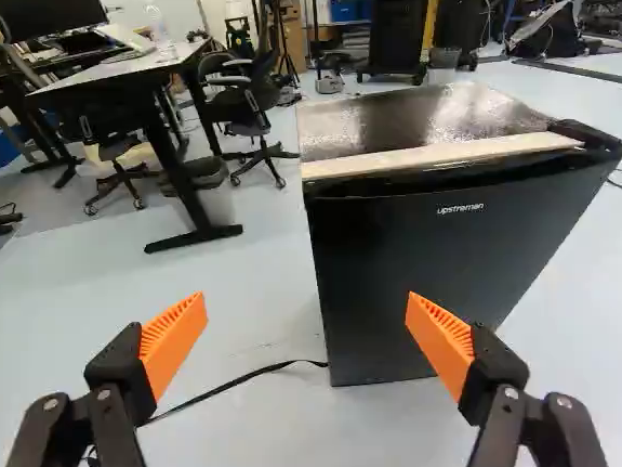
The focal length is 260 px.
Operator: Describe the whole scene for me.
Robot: A small black fridge stands on a pale floor, with two orange gripper fingers reaching in from the bottom of the view. Behind it are desks, wheeled office chairs and assorted equipment in what looks like a workshop or office.
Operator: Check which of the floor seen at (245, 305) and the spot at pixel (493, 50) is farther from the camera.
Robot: The spot at pixel (493, 50).
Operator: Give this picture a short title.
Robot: Robot gripper facing a mini fridge
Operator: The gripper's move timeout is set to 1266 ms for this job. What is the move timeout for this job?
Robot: 1266 ms
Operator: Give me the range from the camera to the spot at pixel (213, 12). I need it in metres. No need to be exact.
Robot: 3.4 meters.
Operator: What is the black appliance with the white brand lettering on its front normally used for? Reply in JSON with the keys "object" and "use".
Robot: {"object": "mini fridge", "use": "keeping food and drinks cold"}
